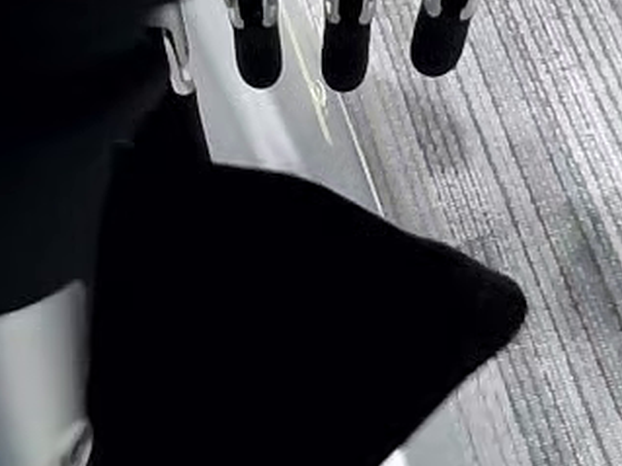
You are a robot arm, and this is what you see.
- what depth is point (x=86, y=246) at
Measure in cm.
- The camera is 6.3 centimetres from point (x=86, y=246).
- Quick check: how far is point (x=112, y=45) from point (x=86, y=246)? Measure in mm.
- About 21 millimetres apart.
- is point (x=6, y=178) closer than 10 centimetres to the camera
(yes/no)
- yes
